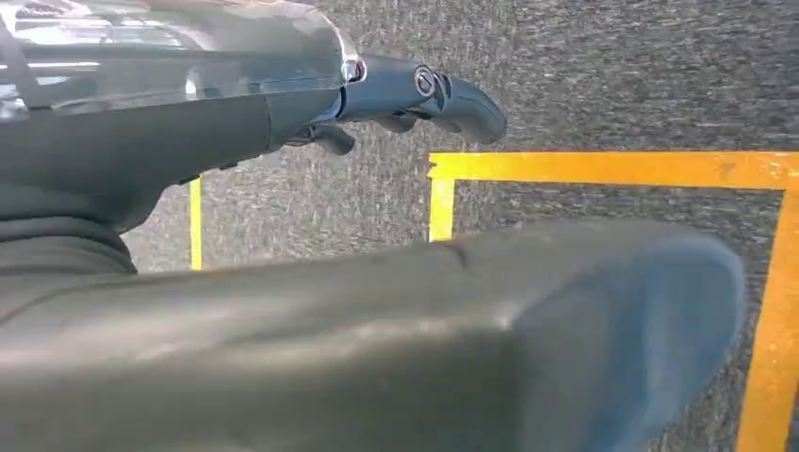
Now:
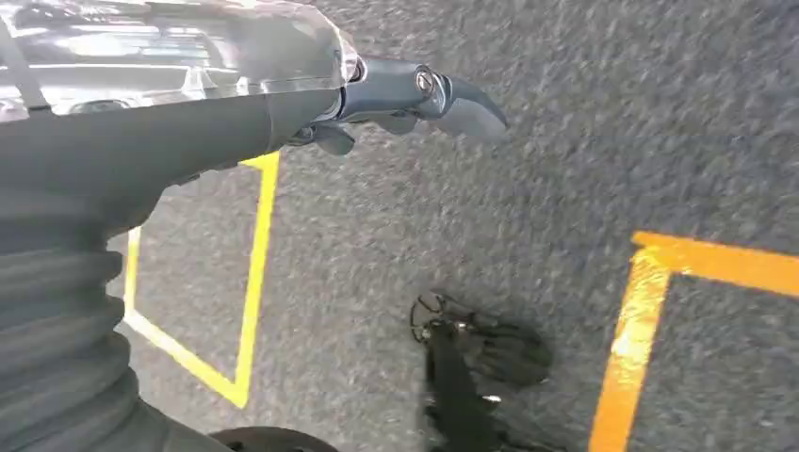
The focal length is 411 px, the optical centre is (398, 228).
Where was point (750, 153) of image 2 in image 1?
out of view
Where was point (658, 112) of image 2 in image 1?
out of view
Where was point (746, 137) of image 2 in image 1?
out of view
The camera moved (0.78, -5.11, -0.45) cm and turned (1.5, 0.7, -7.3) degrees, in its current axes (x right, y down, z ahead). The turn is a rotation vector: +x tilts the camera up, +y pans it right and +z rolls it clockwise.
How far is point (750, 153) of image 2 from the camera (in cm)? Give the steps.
Same point in image 1: out of view, so can't triangulate
Estimated depth ≈ 21.0 cm
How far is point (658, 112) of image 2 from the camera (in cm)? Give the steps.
Same point in image 1: out of view, so can't triangulate
Estimated depth ≈ 23.3 cm
